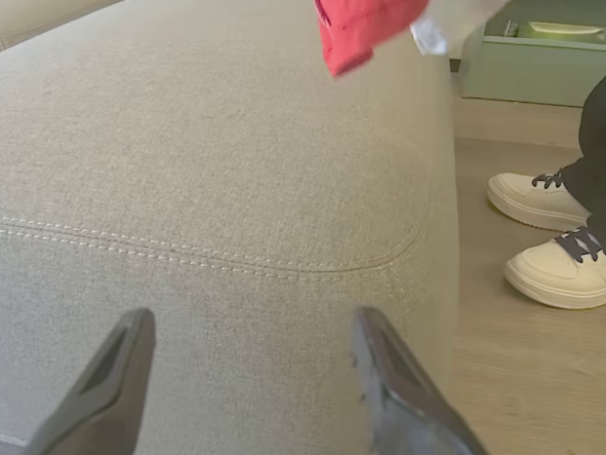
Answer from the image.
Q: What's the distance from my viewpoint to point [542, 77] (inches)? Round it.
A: 59 inches.
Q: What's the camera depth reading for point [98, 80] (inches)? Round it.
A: 17 inches.
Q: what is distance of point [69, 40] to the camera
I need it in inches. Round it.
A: 22 inches.
